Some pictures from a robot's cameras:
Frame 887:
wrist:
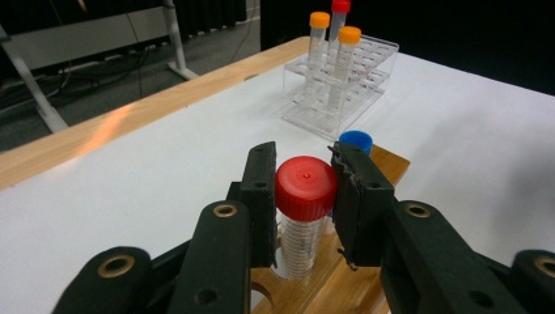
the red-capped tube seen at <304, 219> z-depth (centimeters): 8.7
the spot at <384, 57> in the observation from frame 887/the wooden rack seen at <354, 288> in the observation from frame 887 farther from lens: spot at <384, 57> in the observation from frame 887
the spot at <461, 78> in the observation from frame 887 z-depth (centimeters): 47.4
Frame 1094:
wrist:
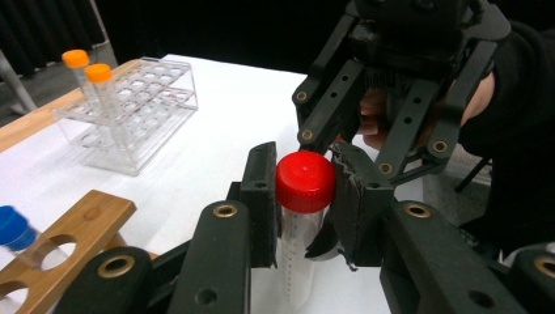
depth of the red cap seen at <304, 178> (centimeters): 9.5
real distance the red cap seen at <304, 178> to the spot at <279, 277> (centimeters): 17.0
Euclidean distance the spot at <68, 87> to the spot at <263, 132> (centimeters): 200.4
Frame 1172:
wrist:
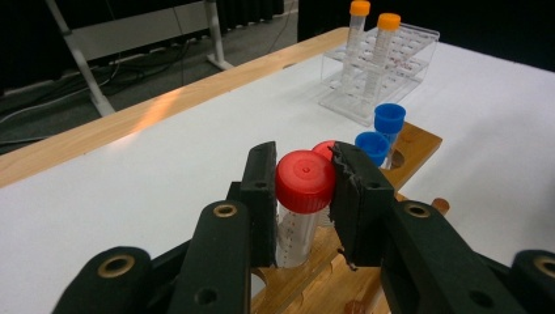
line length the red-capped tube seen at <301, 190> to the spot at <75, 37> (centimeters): 168.7
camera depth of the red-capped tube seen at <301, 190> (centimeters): 8.8
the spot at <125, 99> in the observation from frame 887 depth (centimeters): 158.7
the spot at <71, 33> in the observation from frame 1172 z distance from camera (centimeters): 128.4
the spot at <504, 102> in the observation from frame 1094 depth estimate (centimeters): 19.9
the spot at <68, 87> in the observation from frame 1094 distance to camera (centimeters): 182.7
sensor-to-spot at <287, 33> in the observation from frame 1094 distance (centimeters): 90.4
